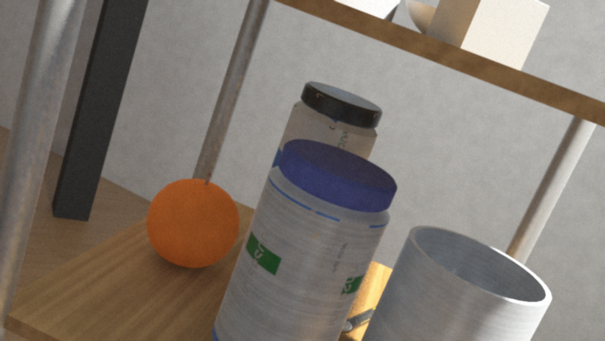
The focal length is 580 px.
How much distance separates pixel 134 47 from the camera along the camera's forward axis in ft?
8.663

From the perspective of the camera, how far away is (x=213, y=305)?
15.62 inches

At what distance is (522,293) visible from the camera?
0.357 meters

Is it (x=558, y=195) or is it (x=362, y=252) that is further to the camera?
(x=558, y=195)

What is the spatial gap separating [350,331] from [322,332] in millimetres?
108

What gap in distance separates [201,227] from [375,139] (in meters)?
0.148

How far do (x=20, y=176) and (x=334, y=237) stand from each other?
15.9 cm

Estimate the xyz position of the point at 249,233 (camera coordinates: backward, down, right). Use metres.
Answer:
(-0.334, 0.036, -0.030)

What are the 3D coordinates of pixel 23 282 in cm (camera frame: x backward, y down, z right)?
(-226.4, 43.3, -107.9)

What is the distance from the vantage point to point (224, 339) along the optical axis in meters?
0.338

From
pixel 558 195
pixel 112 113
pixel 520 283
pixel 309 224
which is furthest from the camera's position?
pixel 112 113

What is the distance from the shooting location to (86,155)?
9.024 feet

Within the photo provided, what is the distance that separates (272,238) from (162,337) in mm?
96

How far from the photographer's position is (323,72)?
2.920 meters

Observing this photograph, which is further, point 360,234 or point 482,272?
point 482,272

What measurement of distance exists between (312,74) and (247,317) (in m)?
2.676

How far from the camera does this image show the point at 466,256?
0.382 metres

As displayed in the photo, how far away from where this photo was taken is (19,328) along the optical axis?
31.7 centimetres

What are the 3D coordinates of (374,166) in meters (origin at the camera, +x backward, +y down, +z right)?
(-0.350, -0.003, 0.043)

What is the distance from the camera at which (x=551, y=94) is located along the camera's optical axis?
23.3 cm

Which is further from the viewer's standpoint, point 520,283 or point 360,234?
point 520,283

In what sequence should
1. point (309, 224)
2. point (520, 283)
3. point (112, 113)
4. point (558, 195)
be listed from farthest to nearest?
point (112, 113) > point (558, 195) > point (520, 283) > point (309, 224)

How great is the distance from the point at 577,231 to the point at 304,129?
256.6 cm
